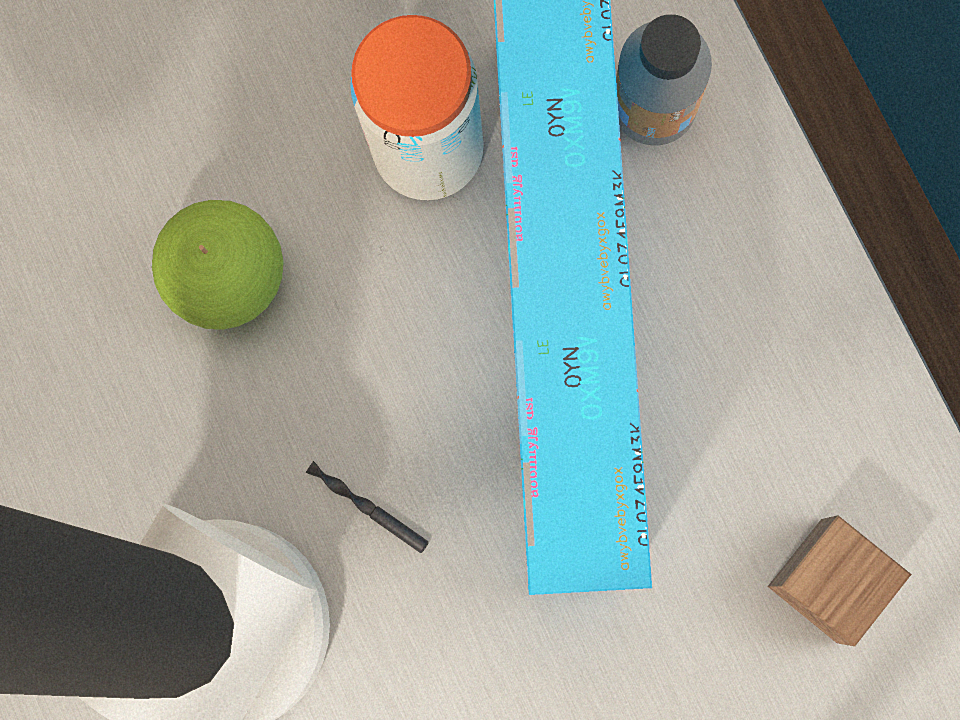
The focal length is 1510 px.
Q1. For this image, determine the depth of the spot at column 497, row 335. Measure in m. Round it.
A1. approx. 0.84 meters

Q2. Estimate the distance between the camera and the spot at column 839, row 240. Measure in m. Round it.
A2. approx. 0.85 meters

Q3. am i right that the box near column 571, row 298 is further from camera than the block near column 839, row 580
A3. no

